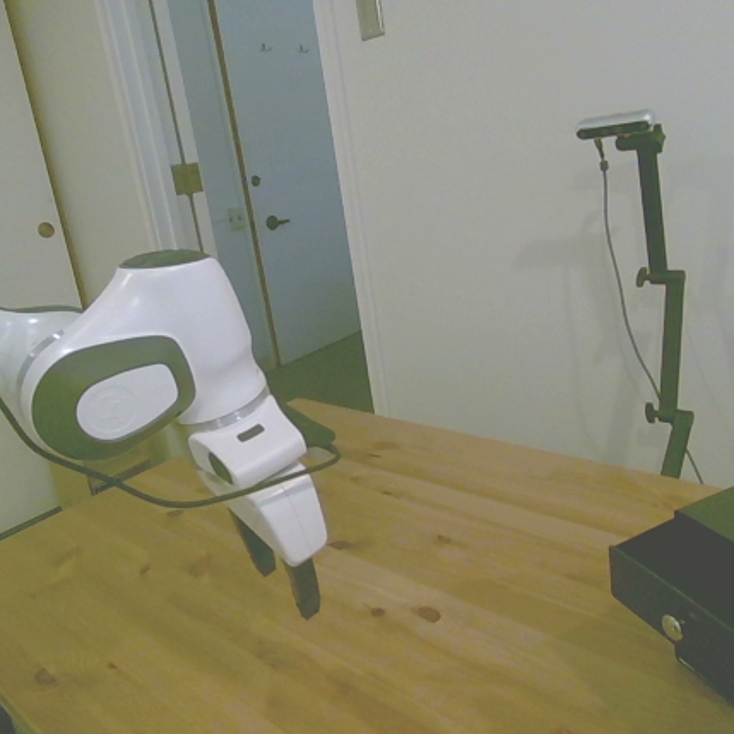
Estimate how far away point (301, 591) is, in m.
0.60
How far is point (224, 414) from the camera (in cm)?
54.4
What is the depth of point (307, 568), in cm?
59.7
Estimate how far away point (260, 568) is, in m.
0.68
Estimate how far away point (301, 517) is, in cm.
53.4
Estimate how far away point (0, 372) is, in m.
0.53
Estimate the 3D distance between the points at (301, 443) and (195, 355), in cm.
10.9
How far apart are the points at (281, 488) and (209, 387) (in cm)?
9.8
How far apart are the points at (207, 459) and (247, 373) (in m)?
0.07
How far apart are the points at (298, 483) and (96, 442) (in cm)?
15.3
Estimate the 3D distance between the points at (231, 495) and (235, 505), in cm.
1.2
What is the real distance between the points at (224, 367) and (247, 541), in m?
0.23
